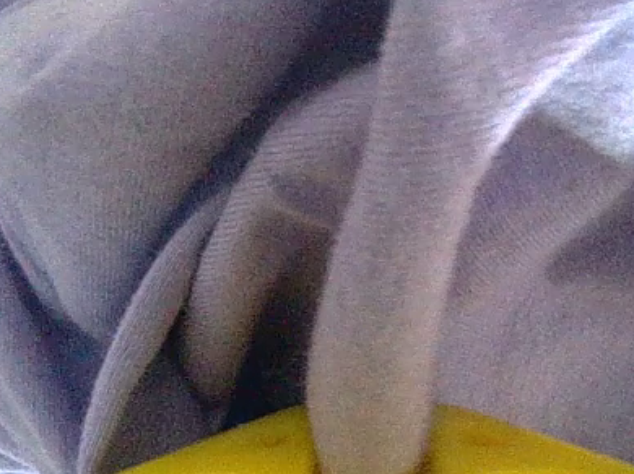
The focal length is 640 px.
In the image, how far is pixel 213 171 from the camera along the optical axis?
0.304 feet

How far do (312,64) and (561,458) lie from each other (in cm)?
5.9

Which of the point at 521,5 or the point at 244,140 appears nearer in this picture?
the point at 521,5

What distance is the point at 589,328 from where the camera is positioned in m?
0.102

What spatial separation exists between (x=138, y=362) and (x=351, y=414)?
0.106 ft

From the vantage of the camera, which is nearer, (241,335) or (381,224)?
(381,224)

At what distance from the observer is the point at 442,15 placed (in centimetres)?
6.3

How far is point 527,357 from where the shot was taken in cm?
10.1

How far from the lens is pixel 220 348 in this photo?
0.304ft

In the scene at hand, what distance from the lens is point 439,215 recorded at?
6.8 centimetres

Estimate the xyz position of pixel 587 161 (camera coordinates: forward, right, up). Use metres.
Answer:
(0.084, 0.037, 0.010)

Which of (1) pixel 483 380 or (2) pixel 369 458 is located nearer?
(2) pixel 369 458

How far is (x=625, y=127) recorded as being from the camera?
0.081 m

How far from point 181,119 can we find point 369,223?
0.034 m

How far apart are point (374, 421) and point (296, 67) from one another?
4.7 centimetres

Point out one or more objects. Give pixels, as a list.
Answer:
- t-shirt (509, 129)

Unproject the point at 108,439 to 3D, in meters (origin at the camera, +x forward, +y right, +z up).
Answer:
(0.092, -0.029, -0.028)

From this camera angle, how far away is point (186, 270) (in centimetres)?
9.0
